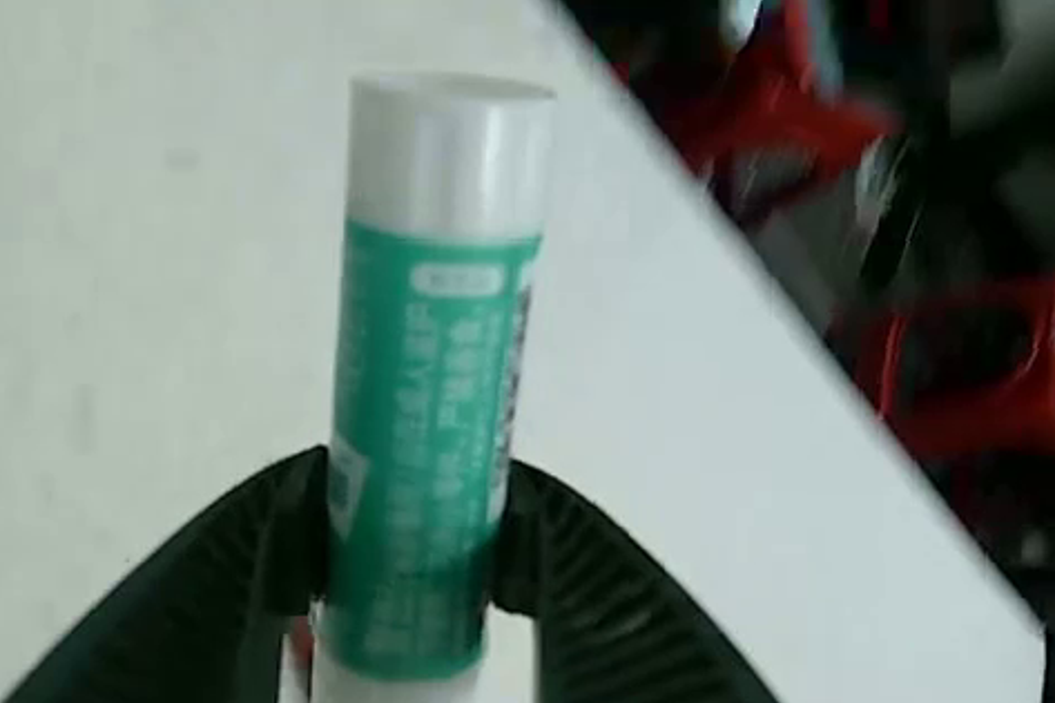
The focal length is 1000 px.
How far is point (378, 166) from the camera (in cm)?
11.0
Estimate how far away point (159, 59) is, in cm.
31.3
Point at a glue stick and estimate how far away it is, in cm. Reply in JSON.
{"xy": [447, 157], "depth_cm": 10.7}
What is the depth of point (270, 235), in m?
0.325
